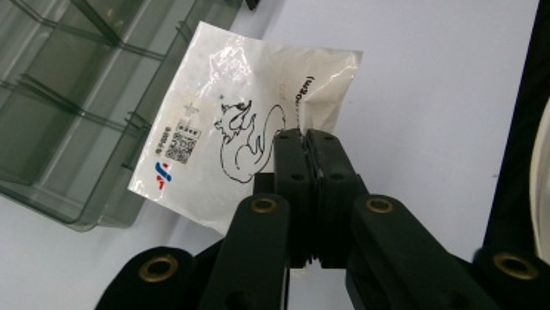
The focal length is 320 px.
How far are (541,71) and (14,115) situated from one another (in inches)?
10.56

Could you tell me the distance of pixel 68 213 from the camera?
16.7cm

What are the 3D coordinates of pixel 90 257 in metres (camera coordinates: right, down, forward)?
(-0.093, 0.052, 0.163)

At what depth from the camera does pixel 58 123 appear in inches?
6.96

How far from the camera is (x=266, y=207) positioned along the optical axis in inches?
2.94

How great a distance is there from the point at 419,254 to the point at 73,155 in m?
0.186

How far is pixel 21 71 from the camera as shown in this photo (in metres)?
0.202

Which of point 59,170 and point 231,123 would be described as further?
point 59,170

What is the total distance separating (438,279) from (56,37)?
191 mm

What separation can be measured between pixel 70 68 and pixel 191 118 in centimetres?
9.9

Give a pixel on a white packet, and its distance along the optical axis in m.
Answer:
(244, 132), 0.110 m

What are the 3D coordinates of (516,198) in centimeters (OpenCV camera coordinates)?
(11.6, 2.1, 14.9)

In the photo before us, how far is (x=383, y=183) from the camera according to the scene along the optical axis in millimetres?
155

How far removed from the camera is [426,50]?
0.570 feet

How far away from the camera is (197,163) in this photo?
11.4cm

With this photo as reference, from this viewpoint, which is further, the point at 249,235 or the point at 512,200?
the point at 512,200

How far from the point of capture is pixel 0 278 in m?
0.166

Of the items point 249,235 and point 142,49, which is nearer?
point 249,235
